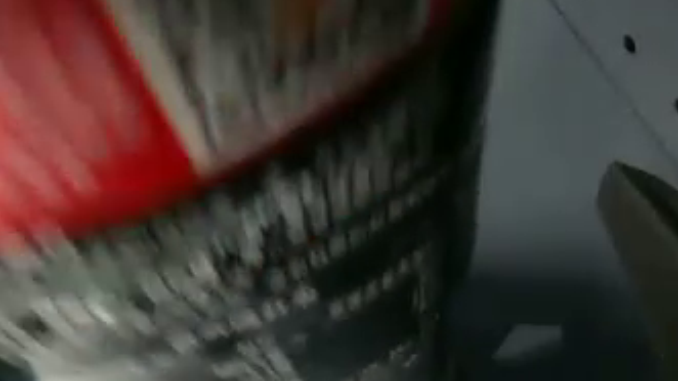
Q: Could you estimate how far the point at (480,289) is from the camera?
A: 8 inches
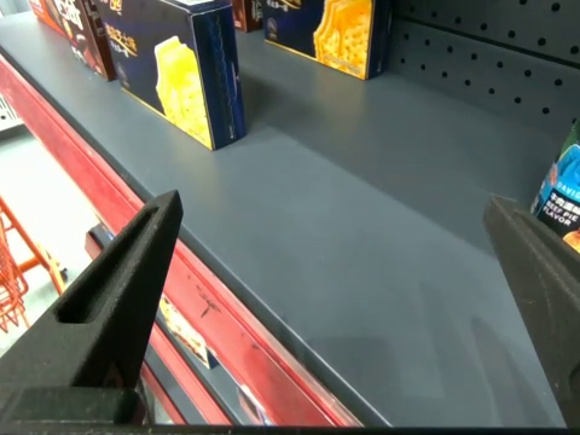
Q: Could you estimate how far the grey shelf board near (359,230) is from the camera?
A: 11 inches
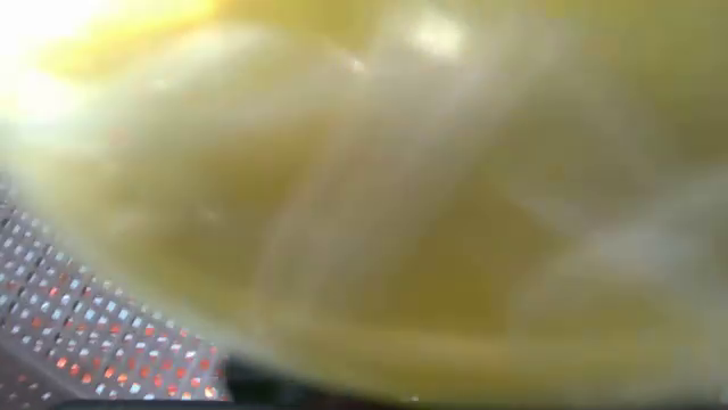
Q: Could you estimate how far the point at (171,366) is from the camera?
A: 8 inches
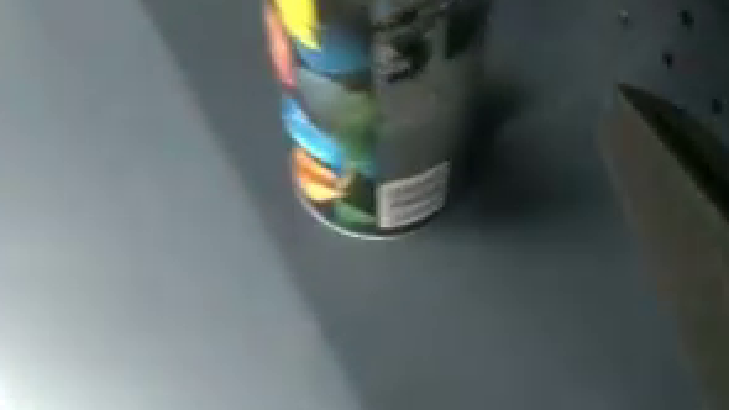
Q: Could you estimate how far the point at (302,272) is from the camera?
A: 12 inches
